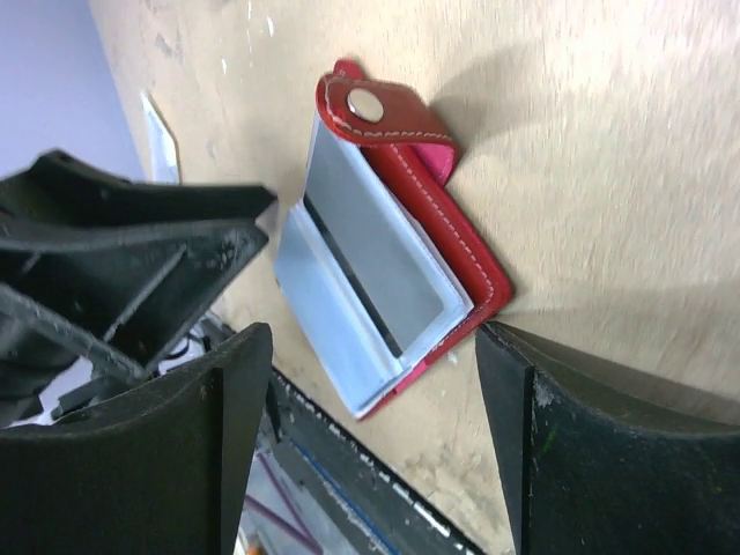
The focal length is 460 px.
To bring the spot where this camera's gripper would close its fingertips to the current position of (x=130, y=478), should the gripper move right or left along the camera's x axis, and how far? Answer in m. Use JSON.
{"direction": "left", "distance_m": 0.034}

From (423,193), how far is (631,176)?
6.0 centimetres

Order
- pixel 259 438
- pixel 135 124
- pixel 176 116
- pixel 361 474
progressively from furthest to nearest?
1. pixel 135 124
2. pixel 259 438
3. pixel 176 116
4. pixel 361 474

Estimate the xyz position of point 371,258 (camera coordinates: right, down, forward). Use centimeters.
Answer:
(-0.2, -1.0, 17.5)

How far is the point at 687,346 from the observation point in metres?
0.099

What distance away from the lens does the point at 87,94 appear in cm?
58.0

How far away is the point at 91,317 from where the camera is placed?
18.9cm

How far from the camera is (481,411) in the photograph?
169 millimetres

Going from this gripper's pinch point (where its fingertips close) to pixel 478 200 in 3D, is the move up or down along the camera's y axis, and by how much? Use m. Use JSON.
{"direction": "up", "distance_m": 0.040}

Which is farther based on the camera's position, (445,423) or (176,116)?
(176,116)

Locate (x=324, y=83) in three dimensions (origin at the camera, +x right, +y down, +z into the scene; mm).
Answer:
(-12, -47, 105)

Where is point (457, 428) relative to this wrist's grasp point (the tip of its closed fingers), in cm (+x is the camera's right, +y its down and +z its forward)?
(3.4, 4.4, 3.7)

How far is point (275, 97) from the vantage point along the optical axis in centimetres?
22.0

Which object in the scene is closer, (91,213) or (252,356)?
(252,356)

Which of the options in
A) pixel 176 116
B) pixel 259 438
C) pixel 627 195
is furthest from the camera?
pixel 259 438

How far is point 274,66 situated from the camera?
21.1 centimetres

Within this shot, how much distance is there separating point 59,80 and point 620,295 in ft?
2.273

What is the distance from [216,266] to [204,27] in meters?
0.162

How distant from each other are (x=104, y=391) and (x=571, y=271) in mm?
378

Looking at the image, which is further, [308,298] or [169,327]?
[308,298]

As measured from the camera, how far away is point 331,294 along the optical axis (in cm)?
21.6

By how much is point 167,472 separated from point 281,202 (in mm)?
197

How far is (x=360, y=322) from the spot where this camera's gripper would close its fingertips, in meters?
0.053

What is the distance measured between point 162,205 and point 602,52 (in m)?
0.225

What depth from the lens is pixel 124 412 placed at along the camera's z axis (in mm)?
75

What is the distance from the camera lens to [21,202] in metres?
0.212

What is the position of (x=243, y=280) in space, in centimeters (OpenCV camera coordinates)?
(-11.2, -0.3, 37.8)
